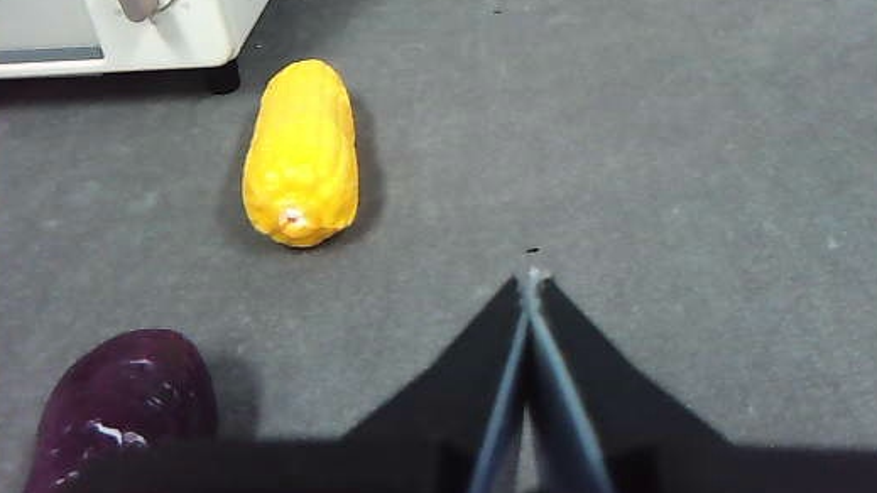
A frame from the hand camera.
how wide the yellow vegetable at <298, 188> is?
43 mm.
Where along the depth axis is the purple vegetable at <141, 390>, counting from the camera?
210 mm.
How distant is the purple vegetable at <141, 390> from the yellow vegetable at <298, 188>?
102 mm.
